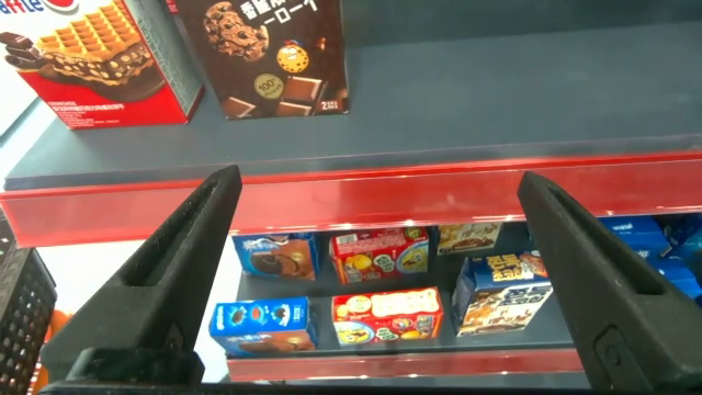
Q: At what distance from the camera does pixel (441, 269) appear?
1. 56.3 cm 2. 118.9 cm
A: 1
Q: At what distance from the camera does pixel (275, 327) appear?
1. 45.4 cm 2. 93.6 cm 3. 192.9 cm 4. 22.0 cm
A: 1
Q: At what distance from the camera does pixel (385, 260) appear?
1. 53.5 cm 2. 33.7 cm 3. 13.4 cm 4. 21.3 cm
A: 1
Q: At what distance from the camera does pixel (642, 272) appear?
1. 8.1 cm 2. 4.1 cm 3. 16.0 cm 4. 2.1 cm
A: 1
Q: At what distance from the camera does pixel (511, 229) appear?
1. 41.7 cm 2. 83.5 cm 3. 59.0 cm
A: 3
